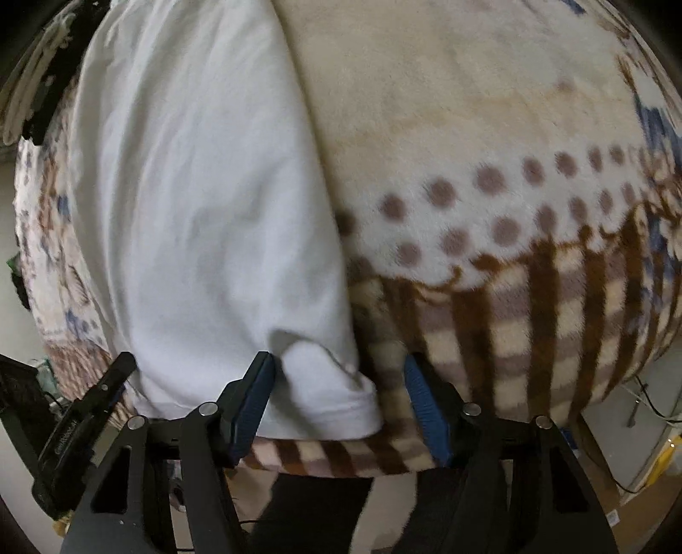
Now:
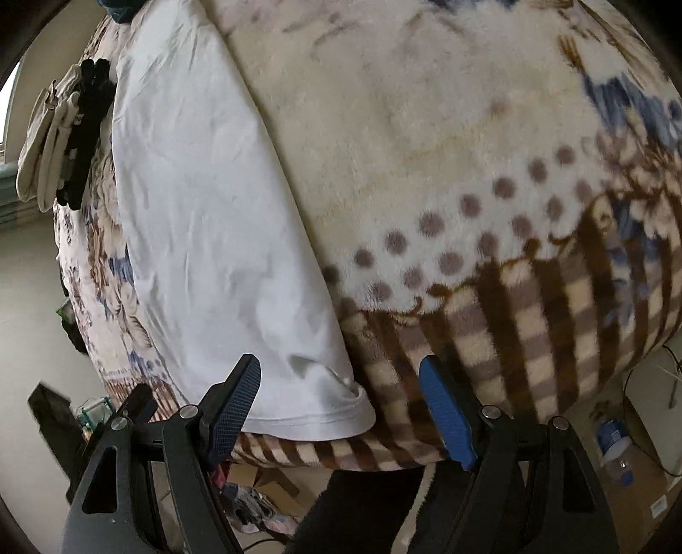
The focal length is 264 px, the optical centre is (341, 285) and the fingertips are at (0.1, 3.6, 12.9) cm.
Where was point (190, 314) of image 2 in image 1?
[135, 266]
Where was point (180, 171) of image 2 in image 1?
[156, 86]
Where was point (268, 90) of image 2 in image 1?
[298, 2]
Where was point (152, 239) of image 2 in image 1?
[103, 174]
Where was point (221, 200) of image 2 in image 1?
[204, 117]
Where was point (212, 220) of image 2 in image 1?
[184, 143]
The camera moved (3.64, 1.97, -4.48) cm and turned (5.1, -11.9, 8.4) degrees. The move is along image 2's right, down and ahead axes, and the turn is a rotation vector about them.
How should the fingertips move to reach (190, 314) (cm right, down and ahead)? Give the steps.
Same point in image 1: (135, 266)
Lens distortion: too large to triangulate
Depth by eye ≈ 22.5 cm
Right of the camera ≈ -14.7 cm
Down from the camera ≈ 2.8 cm
From the fingertips = (right, down, depth) − fingertips = (-14.7, 2.8, 22.5) − (0.1, 3.6, 12.9) = (-14.8, -0.8, 9.6) cm
Between the fingers? no
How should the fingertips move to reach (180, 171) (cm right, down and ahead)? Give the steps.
Same point in image 1: (156, 86)
Lens distortion: too large to triangulate
Depth by eye ≈ 19.5 cm
Right of the camera ≈ -14.9 cm
Down from the camera ≈ -10.6 cm
From the fingertips = (right, down, depth) − fingertips = (-14.9, -10.6, 19.5) − (0.1, 3.6, 12.9) = (-15.0, -14.2, 6.6) cm
Between the fingers? no
